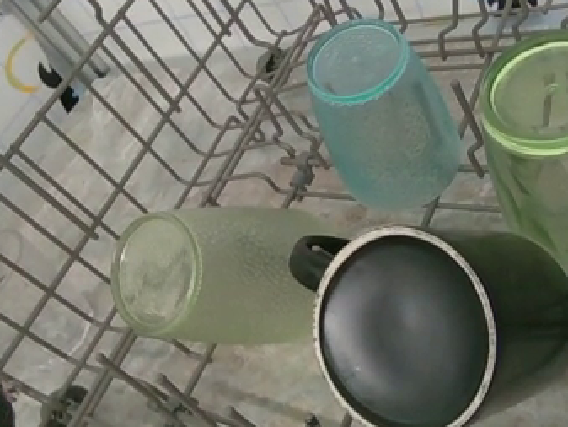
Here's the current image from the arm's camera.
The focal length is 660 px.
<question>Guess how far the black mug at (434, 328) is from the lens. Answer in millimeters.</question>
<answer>about 242 mm</answer>
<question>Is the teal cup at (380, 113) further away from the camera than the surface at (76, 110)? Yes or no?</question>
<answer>no</answer>
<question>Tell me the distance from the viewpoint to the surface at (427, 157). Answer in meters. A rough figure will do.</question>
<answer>about 0.36 m</answer>
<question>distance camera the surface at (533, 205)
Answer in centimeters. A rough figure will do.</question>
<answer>about 29 cm</answer>
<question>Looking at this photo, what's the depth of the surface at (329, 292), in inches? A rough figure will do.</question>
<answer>about 11 in</answer>
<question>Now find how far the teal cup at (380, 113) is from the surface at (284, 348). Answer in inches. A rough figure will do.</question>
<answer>about 7 in</answer>
